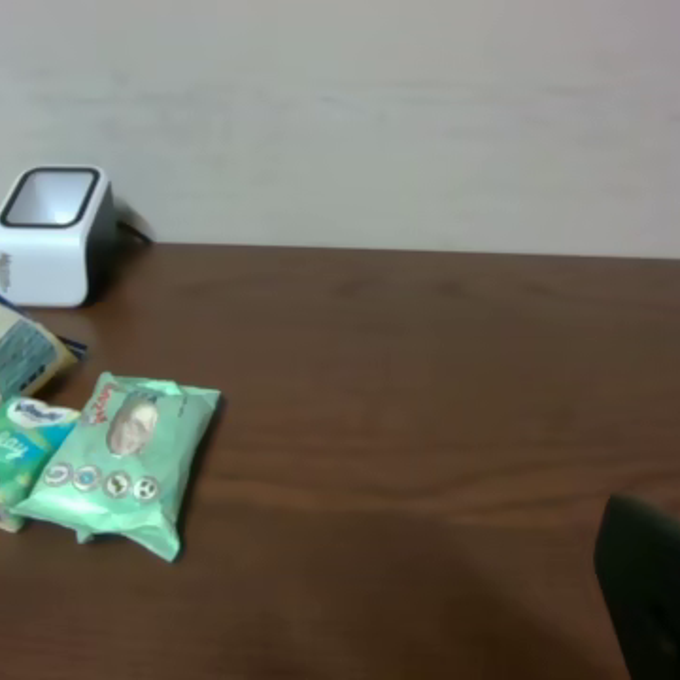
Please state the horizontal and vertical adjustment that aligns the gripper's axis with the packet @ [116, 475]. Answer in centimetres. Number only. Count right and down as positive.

(-7.8, 11.5)

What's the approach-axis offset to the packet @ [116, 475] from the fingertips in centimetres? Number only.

17.3

